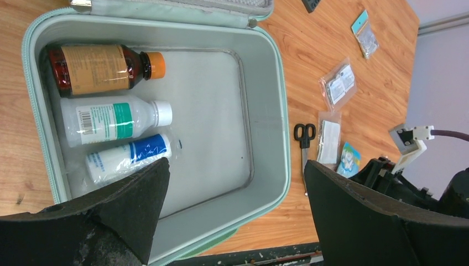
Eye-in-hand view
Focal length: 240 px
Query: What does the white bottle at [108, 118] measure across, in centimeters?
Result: 4.1 cm
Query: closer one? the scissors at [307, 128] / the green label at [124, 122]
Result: the green label
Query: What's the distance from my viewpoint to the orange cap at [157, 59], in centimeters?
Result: 25.0 cm
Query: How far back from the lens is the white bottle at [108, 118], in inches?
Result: 8.6 in
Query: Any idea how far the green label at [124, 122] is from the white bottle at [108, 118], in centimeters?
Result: 1.4 cm
